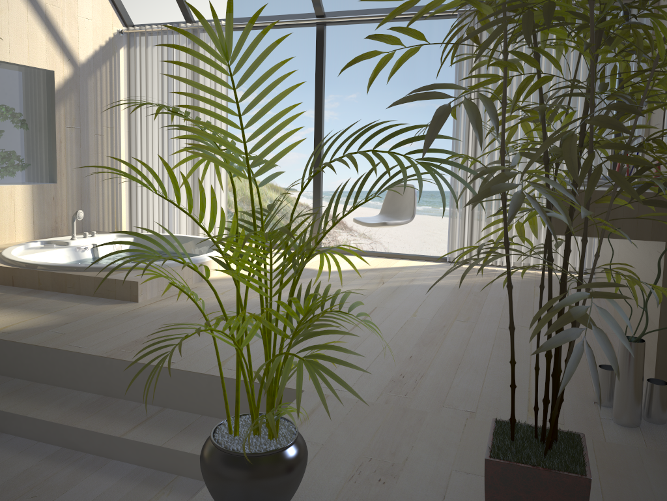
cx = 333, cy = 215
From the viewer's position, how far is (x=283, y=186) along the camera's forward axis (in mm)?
15227

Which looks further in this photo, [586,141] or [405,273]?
[405,273]

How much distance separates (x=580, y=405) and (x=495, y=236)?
268cm

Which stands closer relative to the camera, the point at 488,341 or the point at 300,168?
the point at 488,341

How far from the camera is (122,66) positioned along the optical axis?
577 cm

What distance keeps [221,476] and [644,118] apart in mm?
3088

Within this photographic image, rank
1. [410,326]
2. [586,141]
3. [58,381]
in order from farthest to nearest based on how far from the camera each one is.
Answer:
[410,326] > [58,381] > [586,141]

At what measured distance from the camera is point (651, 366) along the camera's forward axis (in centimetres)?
218

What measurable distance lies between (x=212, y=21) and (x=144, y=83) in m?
0.95

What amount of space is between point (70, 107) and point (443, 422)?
4536 mm

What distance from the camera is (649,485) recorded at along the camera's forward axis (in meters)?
1.57

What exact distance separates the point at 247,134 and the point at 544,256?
14010 mm

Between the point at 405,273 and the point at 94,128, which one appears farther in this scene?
the point at 94,128

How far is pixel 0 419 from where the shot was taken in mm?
2324

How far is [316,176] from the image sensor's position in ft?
17.3

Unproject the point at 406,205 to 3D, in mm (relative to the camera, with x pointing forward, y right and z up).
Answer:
(4661, 587, 81)

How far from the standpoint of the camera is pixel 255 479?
50.0 inches

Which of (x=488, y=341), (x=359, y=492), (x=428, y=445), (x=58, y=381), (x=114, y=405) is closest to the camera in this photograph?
(x=359, y=492)

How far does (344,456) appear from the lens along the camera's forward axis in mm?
1688

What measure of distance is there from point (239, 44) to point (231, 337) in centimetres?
63

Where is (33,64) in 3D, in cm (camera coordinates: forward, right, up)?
(477, -248, 125)

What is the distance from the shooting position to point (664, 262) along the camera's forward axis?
206 cm

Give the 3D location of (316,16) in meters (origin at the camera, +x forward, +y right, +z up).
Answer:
(5.13, -0.15, 1.77)
